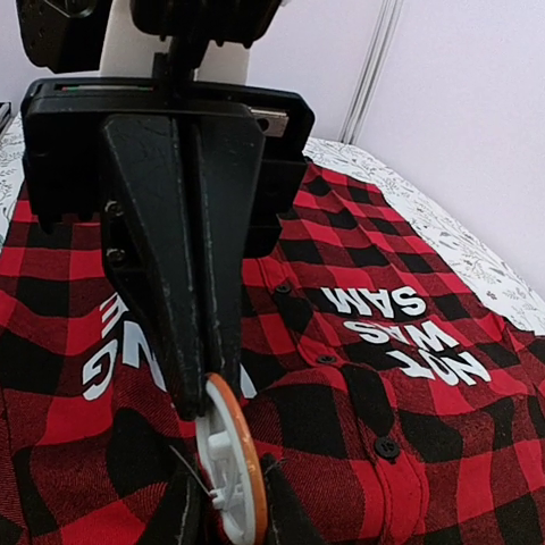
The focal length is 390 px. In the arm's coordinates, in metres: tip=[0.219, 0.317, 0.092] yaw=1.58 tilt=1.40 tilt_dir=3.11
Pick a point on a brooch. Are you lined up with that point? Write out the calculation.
Brooch: at (232, 460)
Where the gripper would land if it went straight down: (189, 535)
Offset right in the image: about -0.005 m (as if seen from straight overhead; perspective puts the point's pixel right of the landing spot)
Offset up in the image: about -0.010 m (as if seen from straight overhead; perspective puts the point's pixel above the landing spot)
Image right, in the arm's axes = (cos(yaw), sin(yaw)) = (cos(1.58), sin(1.58)) = (-0.009, 1.000)
Image up, in the arm's axes = (-sin(yaw), cos(yaw)) = (-1.000, -0.009)
Move = offset right * image right + offset up * image up = -0.005 * (-0.009, 1.000) + (-0.010) * (-1.000, -0.009) = (0.010, -0.005) m
New position = tip + move = (0.219, 0.317) + (0.010, -0.005) = (0.229, 0.312) m
Length of the move = sqrt(0.010^2 + (-0.005)^2) = 0.011 m
Lined up (within 0.02 m)? 0.011 < 0.02, so yes
